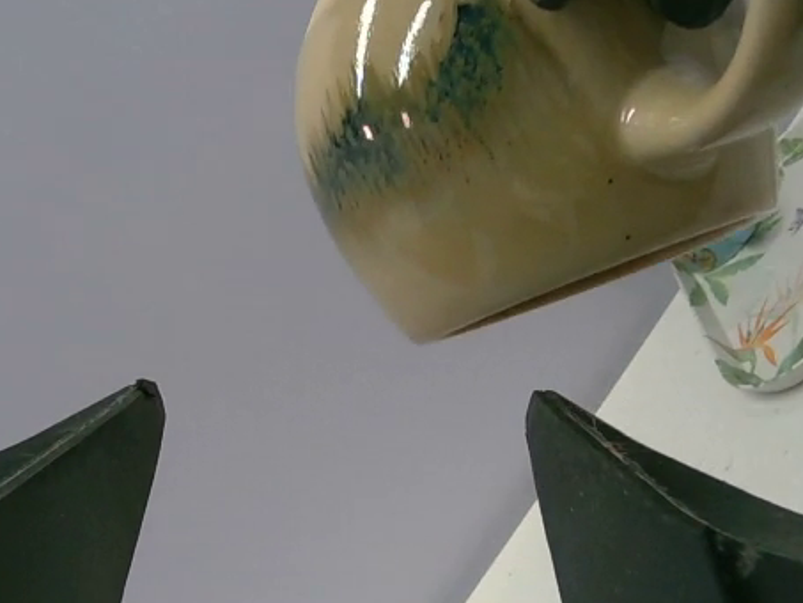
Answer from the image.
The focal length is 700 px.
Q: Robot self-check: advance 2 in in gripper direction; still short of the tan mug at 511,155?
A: no
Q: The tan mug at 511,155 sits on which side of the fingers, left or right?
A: right
